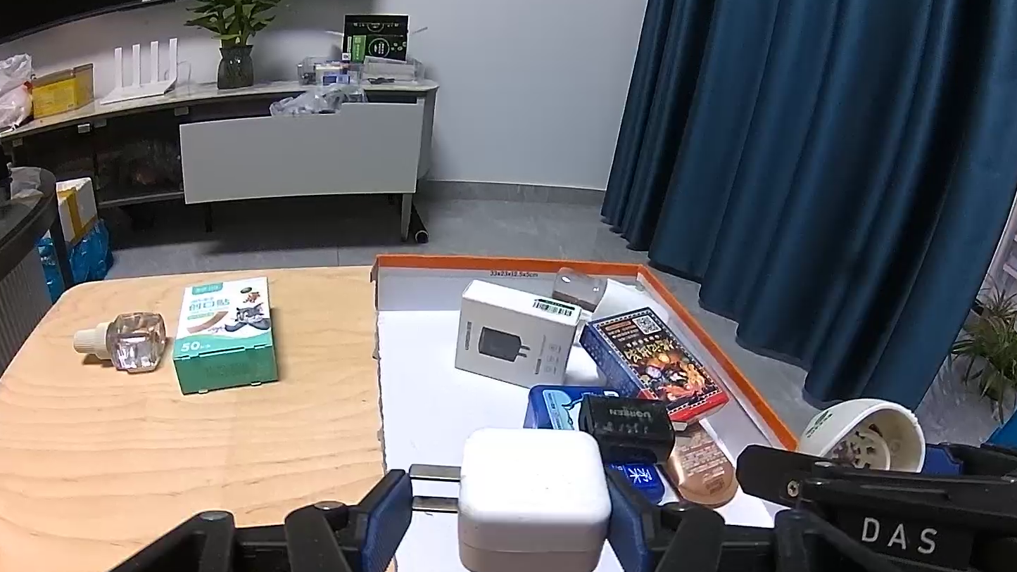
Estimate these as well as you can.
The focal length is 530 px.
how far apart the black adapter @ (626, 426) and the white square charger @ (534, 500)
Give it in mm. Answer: 136 millimetres
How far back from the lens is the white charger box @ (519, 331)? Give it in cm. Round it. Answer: 33 centimetres
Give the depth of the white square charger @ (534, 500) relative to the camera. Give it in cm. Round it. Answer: 13 centimetres
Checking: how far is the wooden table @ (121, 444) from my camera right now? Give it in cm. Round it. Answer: 25 centimetres
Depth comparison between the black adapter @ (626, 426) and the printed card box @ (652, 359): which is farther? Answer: the printed card box
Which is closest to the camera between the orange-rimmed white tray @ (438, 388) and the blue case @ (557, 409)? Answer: the blue case
